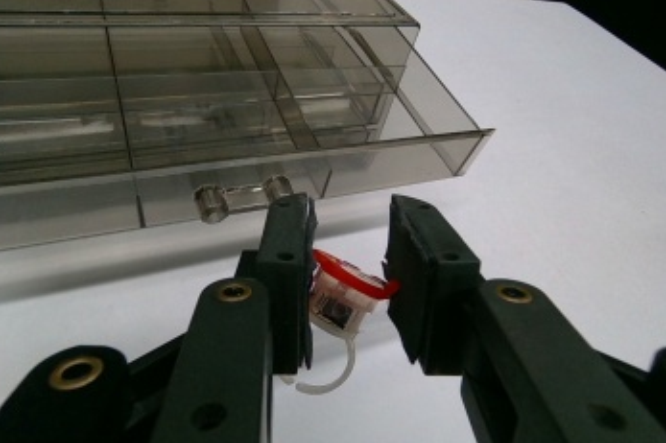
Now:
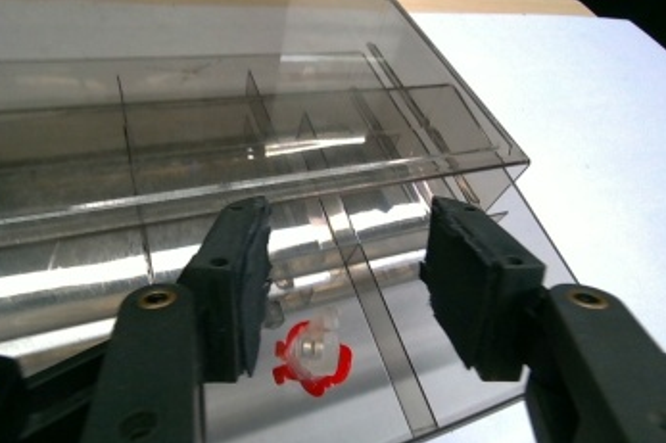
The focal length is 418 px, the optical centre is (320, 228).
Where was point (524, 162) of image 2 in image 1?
[415, 25]
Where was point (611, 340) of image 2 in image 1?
on the gripper
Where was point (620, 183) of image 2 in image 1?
[549, 113]
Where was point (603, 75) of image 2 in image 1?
[538, 39]
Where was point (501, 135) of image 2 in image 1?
[398, 10]
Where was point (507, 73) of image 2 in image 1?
[448, 35]
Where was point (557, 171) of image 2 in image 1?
[490, 103]
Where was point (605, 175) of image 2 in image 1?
[534, 107]
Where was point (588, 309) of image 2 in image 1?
on the gripper
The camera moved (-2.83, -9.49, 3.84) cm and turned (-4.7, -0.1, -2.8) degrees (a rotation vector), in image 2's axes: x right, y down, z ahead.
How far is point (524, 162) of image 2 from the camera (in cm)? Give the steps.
Same point in image 1: (415, 25)
Lens distortion: small
With the camera's turn undone = (415, 25) rotated by (4.7, 0.1, 2.8) degrees = (431, -14)
Shift in y = -14 - 162 = -176 px
Pixels from centre = -14 - 228 = -242 px
Depth = (focal length · move down - pixels from centre · move ahead) / shift = (418 · (-9.49) - (-242) · 3.84) / (-176) = (-3966.82 - (-929.28)) / (-176) = -3037.54 / (-176) = 17.3 cm
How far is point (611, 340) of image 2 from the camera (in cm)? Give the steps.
Same point in image 1: it moves with the camera, so can't triangulate
Estimated depth ≈ 6.2 cm
